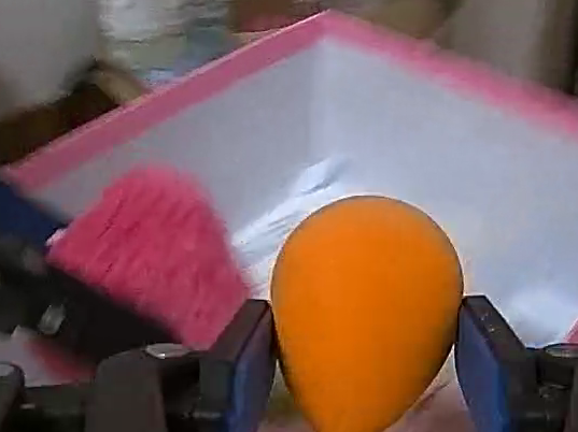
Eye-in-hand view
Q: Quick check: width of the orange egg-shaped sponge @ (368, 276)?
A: Roughly 3.7 cm.
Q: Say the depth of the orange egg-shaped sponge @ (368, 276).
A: 13.5 cm from the camera.
